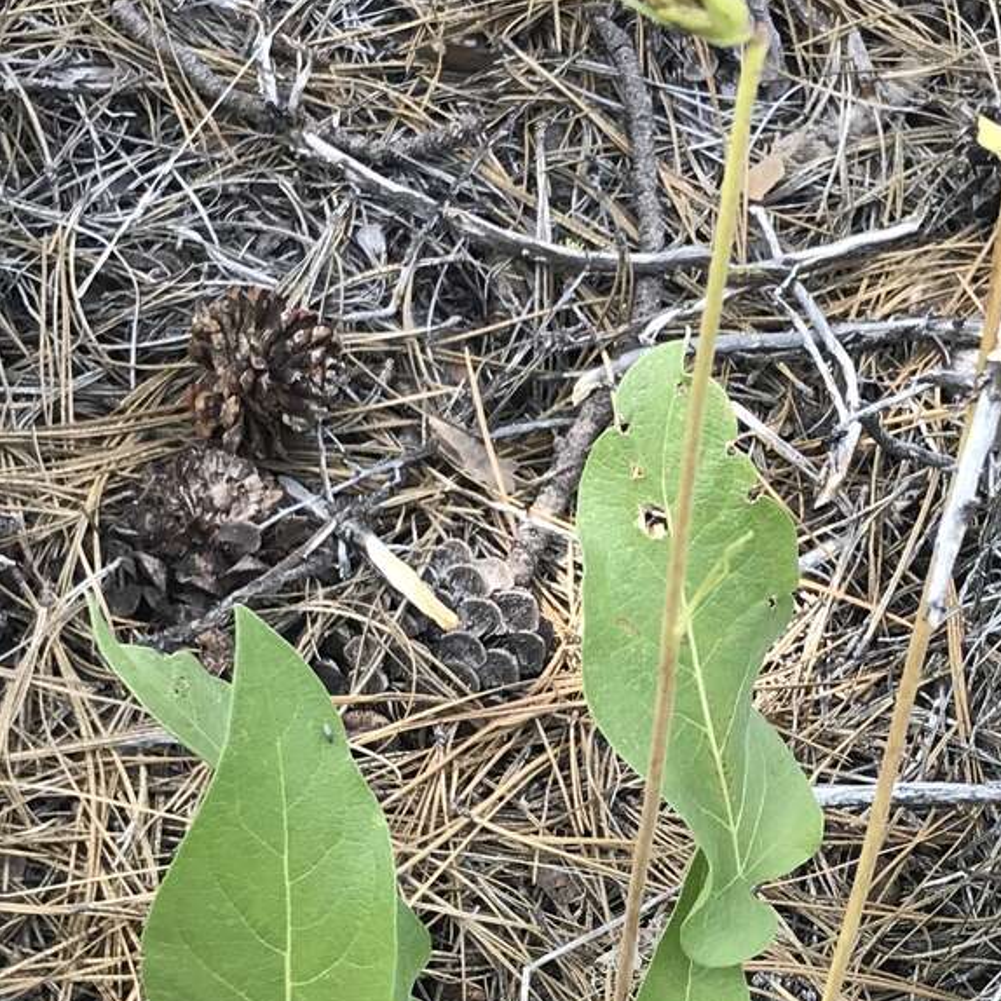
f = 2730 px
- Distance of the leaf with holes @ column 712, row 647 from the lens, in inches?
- approximately 26.7 inches
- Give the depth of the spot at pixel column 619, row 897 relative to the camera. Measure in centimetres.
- approximately 78.4 centimetres
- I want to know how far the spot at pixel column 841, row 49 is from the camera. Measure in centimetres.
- approximately 93.2 centimetres
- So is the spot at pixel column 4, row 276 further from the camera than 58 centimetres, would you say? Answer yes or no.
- yes
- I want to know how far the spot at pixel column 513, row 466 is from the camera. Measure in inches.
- approximately 33.5 inches
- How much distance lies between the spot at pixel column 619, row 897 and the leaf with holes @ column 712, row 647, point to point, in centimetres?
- approximately 12.9 centimetres
